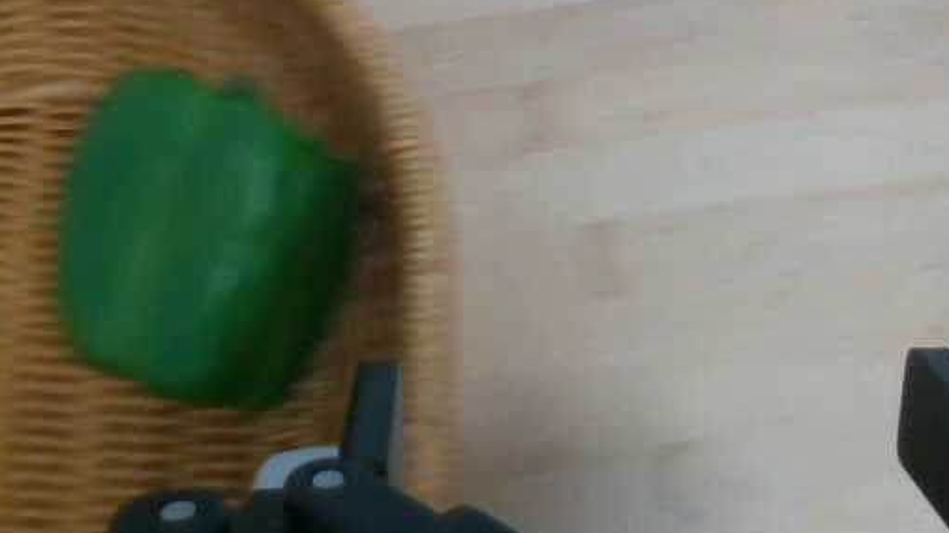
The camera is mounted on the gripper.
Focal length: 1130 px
Query: I'm curious how wide the green bell pepper at pixel x=201, y=239 is.
Result: 75 millimetres.
Query: At what distance from the camera does the wooden cutting board at pixel x=726, y=167 appear?
Result: 333 millimetres.
Query: Please determine how far apart the green bell pepper at pixel x=201, y=239 and the wooden cutting board at pixel x=726, y=167 are.
Result: 155 millimetres.
Query: Give me the range from the camera to the green bell pepper at pixel x=201, y=239.
Result: 267 millimetres.
